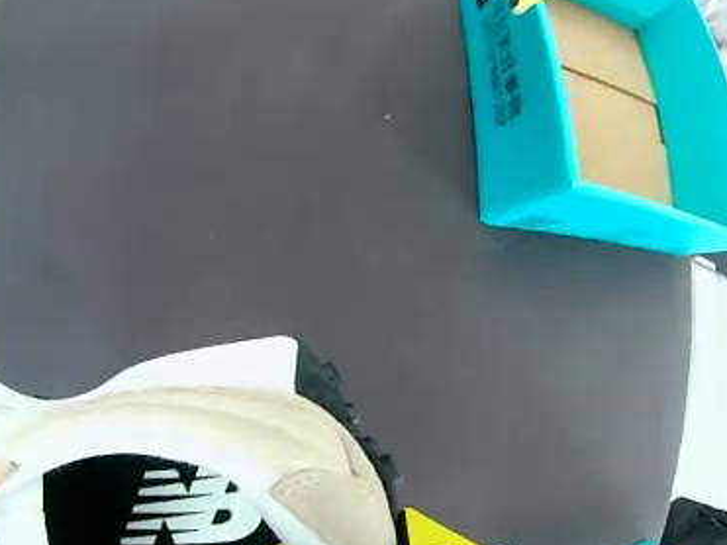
How far off is the spot at pixel (702, 469) from whoever took this picture? Tell me briefly.
Somewhere near 136 cm.

Q: distance between the spot at pixel (189, 48) and the spot at pixel (430, 14)? Tell me briefly.
That's roughly 26 cm.

What's the distance from my viewpoint to the spot at pixel (204, 85)? Tell me briefly.
Roughly 35 cm.

How much further from the lens than the spot at pixel (532, 187) is the spot at pixel (189, 48)? Tell me briefly.
Looks like 6 cm.

How much distance lies between the spot at pixel (532, 187) and the spot at pixel (204, 85), point to point? Tell me briefly.
About 31 cm apart.

